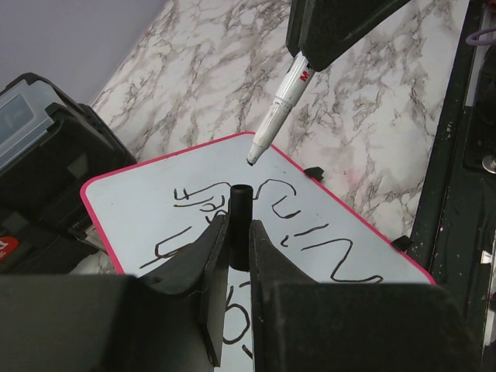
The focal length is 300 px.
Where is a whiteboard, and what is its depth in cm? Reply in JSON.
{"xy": [150, 207], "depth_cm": 36.0}
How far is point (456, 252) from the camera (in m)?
0.372
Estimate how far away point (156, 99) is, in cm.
65.4
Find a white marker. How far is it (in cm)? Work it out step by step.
Position in the image: (297, 79)
Edge pixels: (250, 163), (307, 60)
Span in pixels = sqrt((307 - 250)^2 + (163 - 60)^2) = 118 px
Real span ≈ 4.7 cm
Distance from the camera = focal length * real span / span in pixels = 300 * 4.7 / 118 = 11.9 cm
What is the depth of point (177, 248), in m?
0.322
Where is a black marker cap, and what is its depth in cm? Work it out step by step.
Position in the image: (242, 193)
Edge pixels: (238, 269), (241, 184)
Span in pixels = sqrt((241 - 238)^2 + (269 - 184)^2) = 85 px
Real span ≈ 4.2 cm
Distance from the camera = focal length * real span / span in pixels = 300 * 4.2 / 85 = 14.8 cm
